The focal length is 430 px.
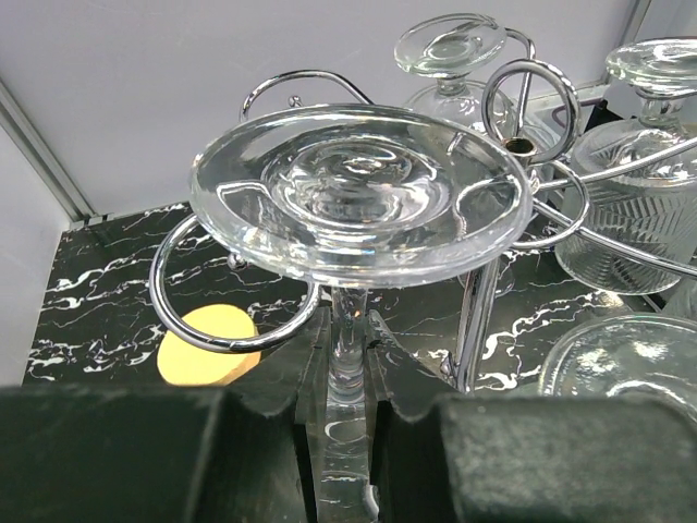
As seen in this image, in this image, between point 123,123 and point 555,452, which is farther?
point 123,123

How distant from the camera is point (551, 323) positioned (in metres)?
0.49

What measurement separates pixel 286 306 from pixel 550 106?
0.64 m

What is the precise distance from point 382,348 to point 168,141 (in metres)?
0.69

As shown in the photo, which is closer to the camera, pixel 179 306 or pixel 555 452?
pixel 555 452

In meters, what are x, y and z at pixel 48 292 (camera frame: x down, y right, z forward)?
(0.038, -0.417, 0.581)

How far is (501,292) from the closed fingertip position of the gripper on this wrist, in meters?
0.42

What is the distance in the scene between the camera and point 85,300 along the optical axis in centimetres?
56.7

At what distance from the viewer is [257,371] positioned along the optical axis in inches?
3.56

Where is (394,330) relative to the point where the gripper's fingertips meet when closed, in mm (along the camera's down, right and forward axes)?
(57, 55, 351)

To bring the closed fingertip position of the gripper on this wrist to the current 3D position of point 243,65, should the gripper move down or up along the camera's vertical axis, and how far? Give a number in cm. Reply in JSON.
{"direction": "up", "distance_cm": 32.3}

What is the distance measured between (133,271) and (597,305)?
1.992 ft

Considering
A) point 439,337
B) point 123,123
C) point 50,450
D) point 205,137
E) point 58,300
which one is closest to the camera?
point 50,450

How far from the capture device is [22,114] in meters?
0.59

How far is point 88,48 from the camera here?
56.8 centimetres

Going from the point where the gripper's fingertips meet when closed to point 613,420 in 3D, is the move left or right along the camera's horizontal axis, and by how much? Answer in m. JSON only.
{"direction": "right", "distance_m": 0.022}

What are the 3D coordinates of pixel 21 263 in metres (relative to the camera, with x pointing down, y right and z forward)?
(-0.003, -0.428, 0.547)

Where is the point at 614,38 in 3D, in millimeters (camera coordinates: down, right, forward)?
(-431, 503, 799)

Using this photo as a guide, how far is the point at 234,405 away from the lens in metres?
0.04

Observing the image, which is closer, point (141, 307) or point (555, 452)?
point (555, 452)

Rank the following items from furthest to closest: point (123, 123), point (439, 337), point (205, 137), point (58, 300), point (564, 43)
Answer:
point (564, 43) → point (205, 137) → point (123, 123) → point (58, 300) → point (439, 337)

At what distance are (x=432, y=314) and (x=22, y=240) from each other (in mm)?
550

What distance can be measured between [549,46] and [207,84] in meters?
0.61

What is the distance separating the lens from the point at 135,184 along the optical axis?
0.72 metres

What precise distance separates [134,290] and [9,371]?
0.524ft

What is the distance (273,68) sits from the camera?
25.88 inches

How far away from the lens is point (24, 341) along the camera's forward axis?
0.51 meters
